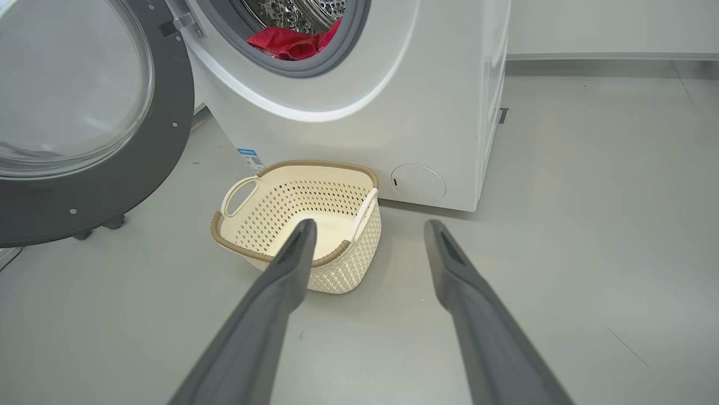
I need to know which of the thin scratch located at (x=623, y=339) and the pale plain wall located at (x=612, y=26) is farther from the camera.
the pale plain wall
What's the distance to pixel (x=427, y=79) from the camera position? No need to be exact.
about 35 cm
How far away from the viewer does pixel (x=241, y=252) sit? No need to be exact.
about 42 cm
